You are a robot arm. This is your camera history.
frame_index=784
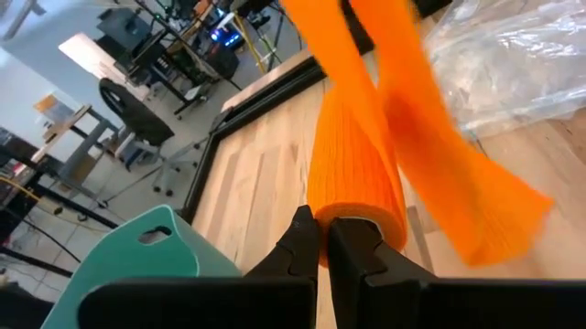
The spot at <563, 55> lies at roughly 10.6 inches from the camera.
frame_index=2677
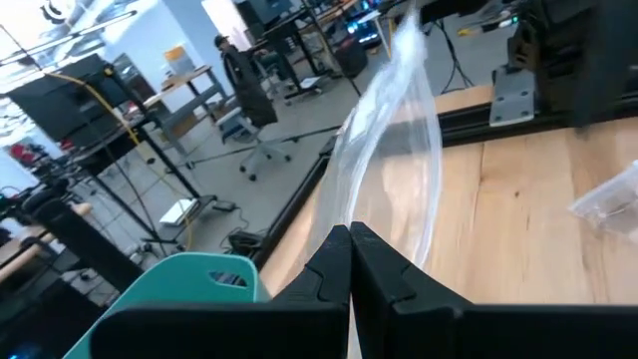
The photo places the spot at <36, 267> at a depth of 75.5 inches.
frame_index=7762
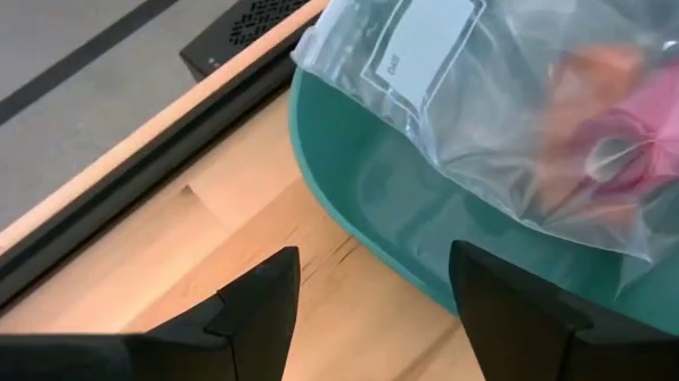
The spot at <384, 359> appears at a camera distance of 8.2 inches.
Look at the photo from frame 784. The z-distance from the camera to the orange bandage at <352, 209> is 3.6 inches.
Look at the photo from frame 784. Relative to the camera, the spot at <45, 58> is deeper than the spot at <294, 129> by 142.8 inches.
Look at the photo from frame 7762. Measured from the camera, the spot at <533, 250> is 8.8 inches away.
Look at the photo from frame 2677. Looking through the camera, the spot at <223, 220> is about 104.7 inches away.
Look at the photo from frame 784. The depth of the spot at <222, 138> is 25.3 inches.
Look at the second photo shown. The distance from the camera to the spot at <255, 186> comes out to 114.6 inches.
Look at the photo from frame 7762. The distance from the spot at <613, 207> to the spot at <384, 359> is 5.9 inches.
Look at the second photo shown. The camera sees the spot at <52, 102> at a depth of 79.9 inches.
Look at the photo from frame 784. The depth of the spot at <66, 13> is 163.7 inches.
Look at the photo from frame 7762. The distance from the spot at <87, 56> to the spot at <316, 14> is 52.1 inches.
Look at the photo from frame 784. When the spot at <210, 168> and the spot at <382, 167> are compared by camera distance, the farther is the spot at <210, 168>.
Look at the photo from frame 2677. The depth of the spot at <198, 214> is 114.1 inches.
